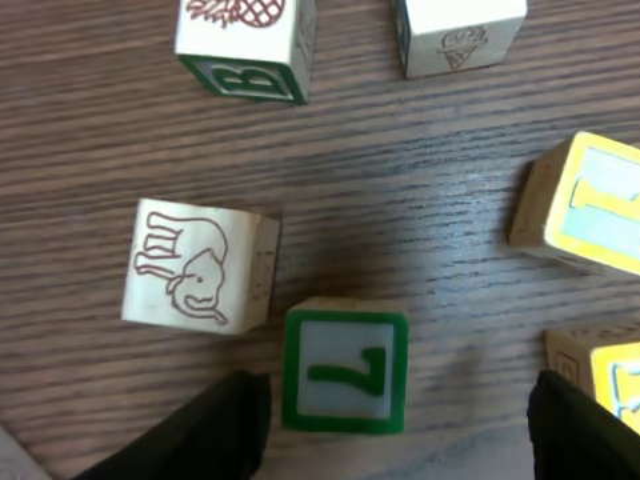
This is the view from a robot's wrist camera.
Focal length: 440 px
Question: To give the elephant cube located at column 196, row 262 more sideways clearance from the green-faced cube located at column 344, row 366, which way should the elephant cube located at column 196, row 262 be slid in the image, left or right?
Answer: left

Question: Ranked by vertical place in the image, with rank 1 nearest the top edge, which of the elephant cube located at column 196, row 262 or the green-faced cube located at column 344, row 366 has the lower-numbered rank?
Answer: the elephant cube

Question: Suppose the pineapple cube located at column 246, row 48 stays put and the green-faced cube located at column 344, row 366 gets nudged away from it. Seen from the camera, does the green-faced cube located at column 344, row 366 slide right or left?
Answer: right

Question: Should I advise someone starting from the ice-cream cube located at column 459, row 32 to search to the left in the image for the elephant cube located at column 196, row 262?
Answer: yes

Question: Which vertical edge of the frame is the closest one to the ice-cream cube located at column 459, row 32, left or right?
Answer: right

